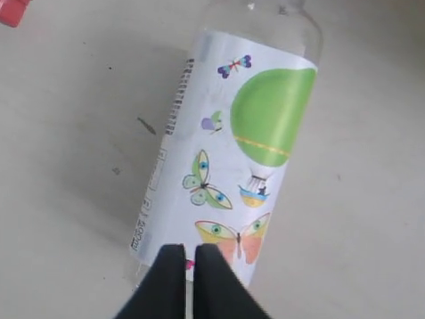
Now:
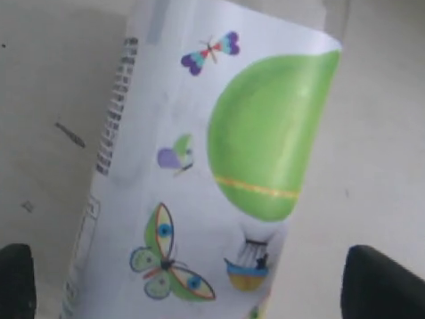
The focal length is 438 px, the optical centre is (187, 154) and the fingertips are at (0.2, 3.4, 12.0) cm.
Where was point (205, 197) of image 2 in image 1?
[228, 148]
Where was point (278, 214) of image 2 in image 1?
[273, 163]
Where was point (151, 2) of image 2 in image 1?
[202, 39]
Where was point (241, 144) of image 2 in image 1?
[251, 118]
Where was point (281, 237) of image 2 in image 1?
[276, 179]
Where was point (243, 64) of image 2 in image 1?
[253, 73]
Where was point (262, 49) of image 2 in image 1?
[265, 65]
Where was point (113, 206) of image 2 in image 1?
[174, 151]
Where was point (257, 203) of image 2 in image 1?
[259, 154]
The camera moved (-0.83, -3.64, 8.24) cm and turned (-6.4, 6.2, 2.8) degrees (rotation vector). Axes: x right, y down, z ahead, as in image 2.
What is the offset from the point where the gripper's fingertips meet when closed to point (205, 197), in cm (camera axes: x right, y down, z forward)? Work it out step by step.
Match in image 1: (228, 148)
Lens distortion: small
With the camera's turn undone = (228, 148) rotated by (6.4, -6.2, -2.8) degrees = (179, 98)
Shift in y = 98 − 197 = -99 px
Pixels from centre = 98 − 154 = -56 px
Depth = (focal length × move down − pixels from centre × move ahead) ÷ shift = (438 × (-3.64) − (-56) × 8.24) ÷ (-99) = (-1594.32 − (-461.44)) ÷ (-99) = -1132.88 ÷ (-99) = 11.4 cm
Right of the camera = (x − centre x) × depth ÷ focal length = (205 − 187) × 11.4 ÷ 438 = 0.5 cm
Down from the camera = (y − centre y) × depth ÷ focal length = (197 − 154) × 11.4 ÷ 438 = 1.1 cm
From the fingertips = (right, down, depth) − fingertips = (0.5, 1.1, 11.4) − (0.2, 3.4, 12.0) = (0.3, -2.3, -0.6) cm
Between the fingers? no
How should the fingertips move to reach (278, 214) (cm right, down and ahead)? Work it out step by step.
Match in image 1: (273, 163)
Lens distortion: small
With the camera's turn undone = (273, 163) rotated by (6.4, -6.2, -2.8) degrees = (224, 111)
Shift in y = 111 − 214 = -103 px
Pixels from centre = 111 − 154 = -43 px
Depth = (focal length × move down − pixels from centre × move ahead) ÷ shift = (438 × (-3.64) − (-43) × 8.24) ÷ (-103) = (-1594.32 − (-354.32)) ÷ (-103) = -1240 ÷ (-103) = 12.0 cm
Right of the camera = (x − centre x) × depth ÷ focal length = (278 − 187) × 12.0 ÷ 438 = 2.5 cm
Down from the camera = (y − centre y) × depth ÷ focal length = (214 − 154) × 12.0 ÷ 438 = 1.6 cm
From the fingertips = (right, down, depth) − fingertips = (2.5, 1.6, 12.0) − (0.2, 3.4, 12.0) = (2.3, -1.8, 0.0) cm
Between the fingers? maybe
